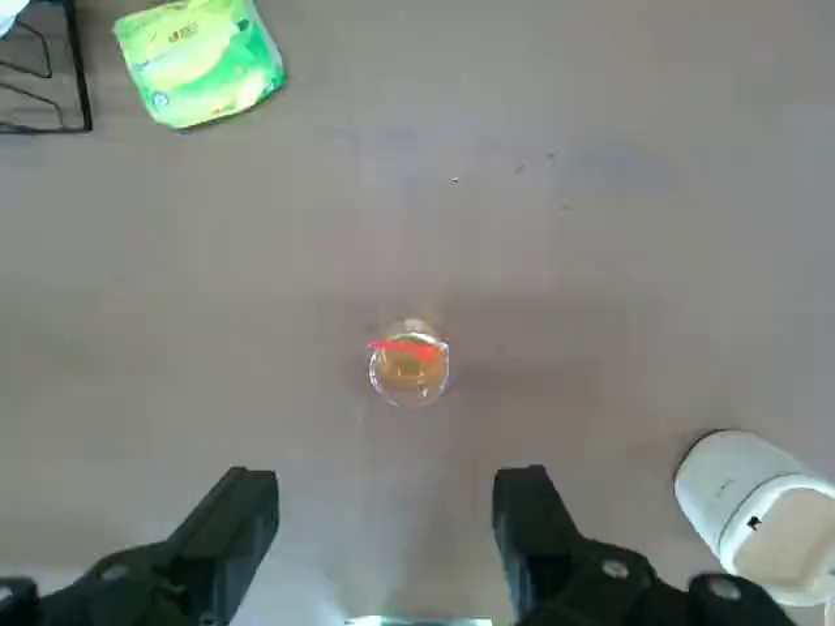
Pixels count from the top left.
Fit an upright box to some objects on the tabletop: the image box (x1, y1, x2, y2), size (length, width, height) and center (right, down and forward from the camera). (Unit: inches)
- clear glass cup: [369, 318, 449, 407], [3.2, 3.1, 3.4], [-0.3, 1.9, 21.8] in

